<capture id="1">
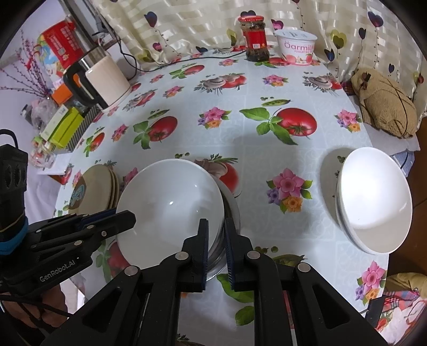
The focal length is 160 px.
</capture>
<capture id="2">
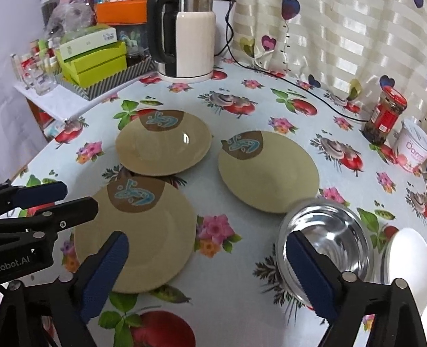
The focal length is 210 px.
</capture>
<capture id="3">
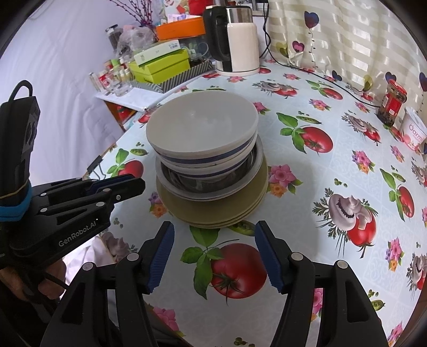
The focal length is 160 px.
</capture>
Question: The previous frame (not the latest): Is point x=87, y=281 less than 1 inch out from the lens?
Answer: nope

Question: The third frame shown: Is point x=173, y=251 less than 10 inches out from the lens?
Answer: yep

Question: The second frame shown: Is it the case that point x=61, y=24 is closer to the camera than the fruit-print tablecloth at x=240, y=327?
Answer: nope

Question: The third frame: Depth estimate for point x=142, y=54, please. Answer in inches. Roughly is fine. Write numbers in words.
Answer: fourteen inches

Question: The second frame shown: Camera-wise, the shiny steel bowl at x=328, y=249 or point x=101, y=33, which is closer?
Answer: the shiny steel bowl at x=328, y=249

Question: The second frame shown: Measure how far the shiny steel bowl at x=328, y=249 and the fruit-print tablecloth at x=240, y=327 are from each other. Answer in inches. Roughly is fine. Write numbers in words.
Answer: five inches

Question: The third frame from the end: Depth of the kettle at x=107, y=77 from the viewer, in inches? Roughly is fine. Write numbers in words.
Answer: fourteen inches

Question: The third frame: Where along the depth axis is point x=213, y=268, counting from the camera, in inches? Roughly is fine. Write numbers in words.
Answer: seven inches

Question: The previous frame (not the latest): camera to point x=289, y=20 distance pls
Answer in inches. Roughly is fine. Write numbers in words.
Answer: fifteen inches

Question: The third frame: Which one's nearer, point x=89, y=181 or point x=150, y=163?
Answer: point x=89, y=181

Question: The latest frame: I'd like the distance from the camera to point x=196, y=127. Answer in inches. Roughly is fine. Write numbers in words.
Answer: six inches

